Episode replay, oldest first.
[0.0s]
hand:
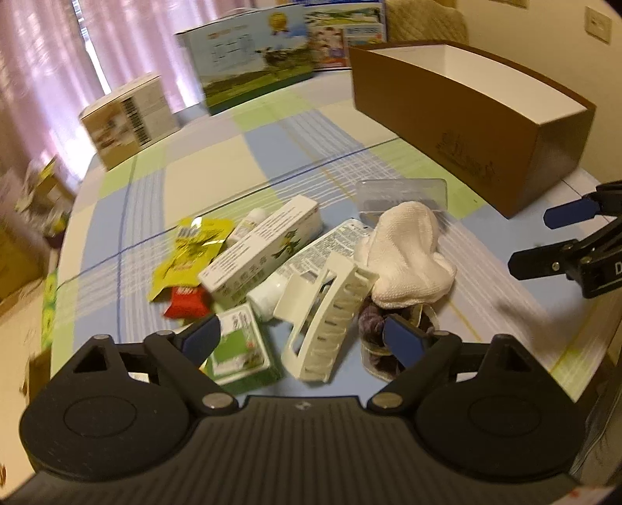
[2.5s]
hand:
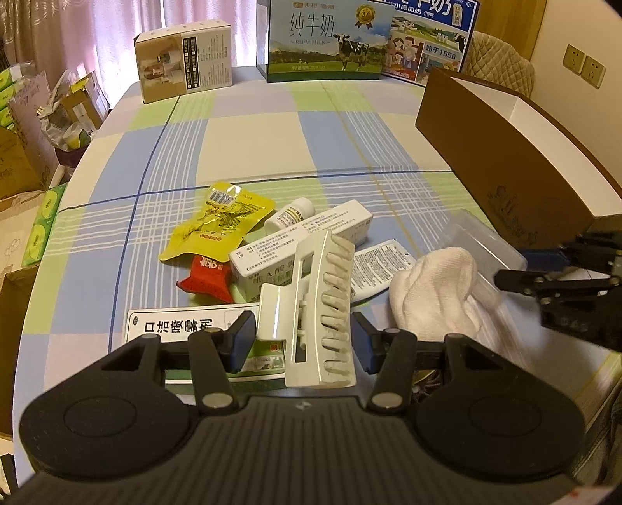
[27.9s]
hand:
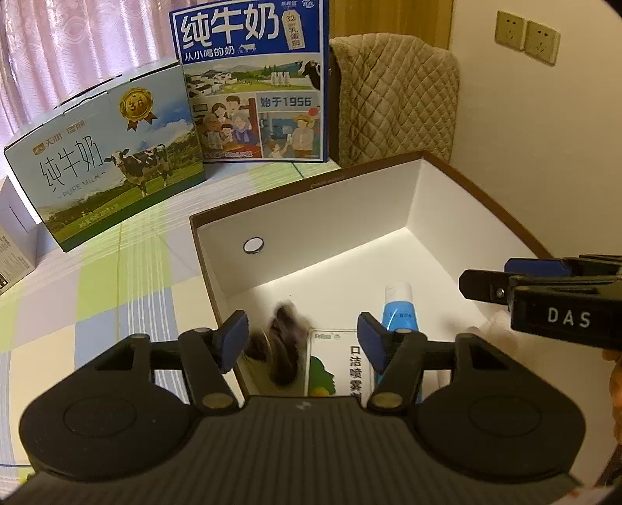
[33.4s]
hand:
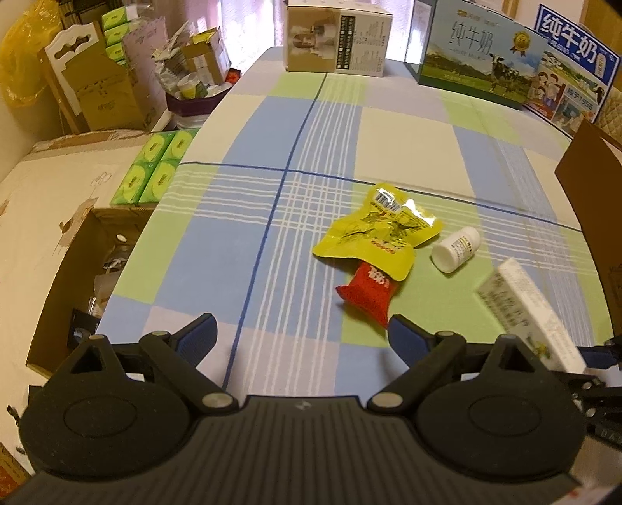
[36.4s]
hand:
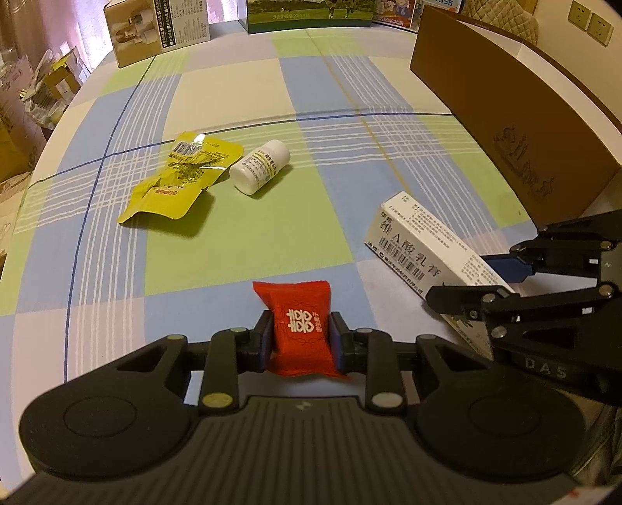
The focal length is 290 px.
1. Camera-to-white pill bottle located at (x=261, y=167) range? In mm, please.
207
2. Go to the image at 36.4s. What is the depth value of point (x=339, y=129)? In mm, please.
272
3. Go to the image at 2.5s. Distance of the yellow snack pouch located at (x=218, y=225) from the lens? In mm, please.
250
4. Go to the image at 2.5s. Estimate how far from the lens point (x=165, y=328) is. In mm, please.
172
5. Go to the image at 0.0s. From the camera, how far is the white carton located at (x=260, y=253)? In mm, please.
234
